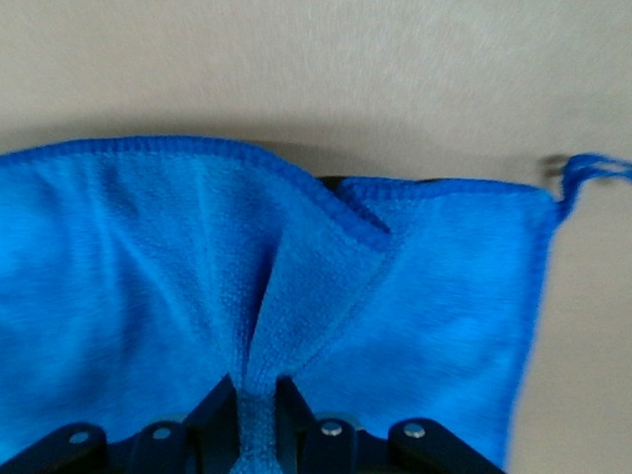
A string stretched from the point at (553, 205) to the point at (528, 422) would measure 4 inches.
Judging by eye, the point at (553, 205) is 6 inches from the camera.
The estimated depth of the point at (610, 279) from the camera is 7 inches.
As the crow flies, the point at (327, 314) to the point at (518, 16) is 4 inches.
The point at (327, 314) sits 6 inches from the camera.
Relative to the camera, the point at (518, 16) sits at a depth of 6 inches.
The estimated depth of the point at (528, 422) from the camera is 8 inches.
